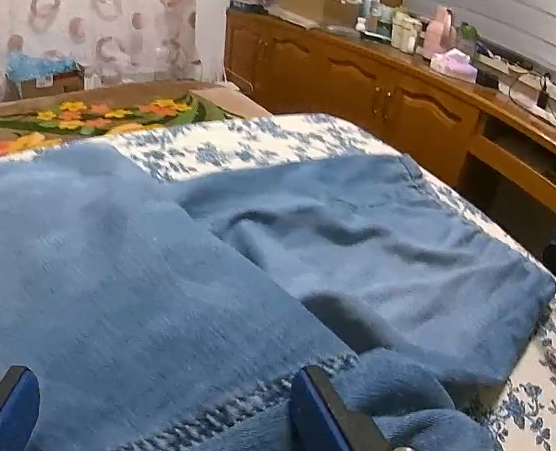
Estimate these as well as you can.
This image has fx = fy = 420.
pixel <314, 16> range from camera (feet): 5.4
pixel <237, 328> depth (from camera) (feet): 0.4
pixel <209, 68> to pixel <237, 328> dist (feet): 7.2
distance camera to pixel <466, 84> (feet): 4.2
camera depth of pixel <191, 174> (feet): 1.1
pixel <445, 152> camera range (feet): 4.3
